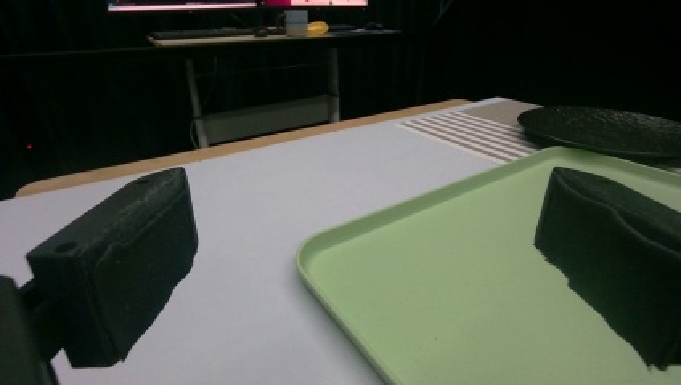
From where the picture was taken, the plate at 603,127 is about 49.5 centimeters away.
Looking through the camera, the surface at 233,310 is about 21.9 centimeters away.
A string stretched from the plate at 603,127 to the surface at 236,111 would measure 152.5 centimeters.
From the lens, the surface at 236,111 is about 170.4 centimeters away.
